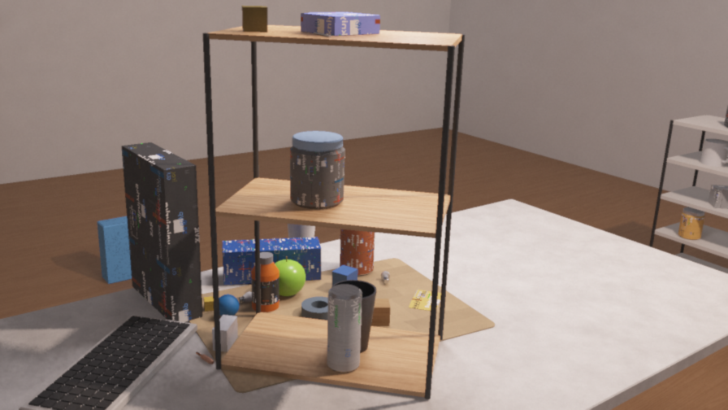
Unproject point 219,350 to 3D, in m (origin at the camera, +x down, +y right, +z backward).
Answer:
(0.232, -0.231, -1.134)

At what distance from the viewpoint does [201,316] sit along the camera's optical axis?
1.310 metres

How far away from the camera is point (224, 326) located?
1198mm

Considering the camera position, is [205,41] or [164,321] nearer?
[205,41]

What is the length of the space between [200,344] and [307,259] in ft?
1.048

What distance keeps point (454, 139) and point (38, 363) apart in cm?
76.6

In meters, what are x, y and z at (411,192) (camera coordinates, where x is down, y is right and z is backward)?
(-0.021, 0.079, -1.186)

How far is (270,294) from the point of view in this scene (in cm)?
133.2

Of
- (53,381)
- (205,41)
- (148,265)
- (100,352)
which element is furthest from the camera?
(148,265)

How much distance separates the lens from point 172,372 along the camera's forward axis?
44.72 inches

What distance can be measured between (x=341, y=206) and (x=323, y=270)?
462 mm

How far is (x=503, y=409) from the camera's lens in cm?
106.8

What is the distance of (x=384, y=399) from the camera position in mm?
1085

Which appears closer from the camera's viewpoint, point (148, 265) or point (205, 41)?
point (205, 41)

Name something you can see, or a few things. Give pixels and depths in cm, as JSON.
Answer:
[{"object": "jar", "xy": [317, 170], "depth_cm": 106.1}, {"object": "box", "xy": [340, 23], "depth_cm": 99.9}, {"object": "can", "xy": [357, 250], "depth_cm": 148.8}]

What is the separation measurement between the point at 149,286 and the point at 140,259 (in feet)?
0.179

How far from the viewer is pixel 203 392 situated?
42.78 inches

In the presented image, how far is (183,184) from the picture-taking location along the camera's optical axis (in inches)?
47.92
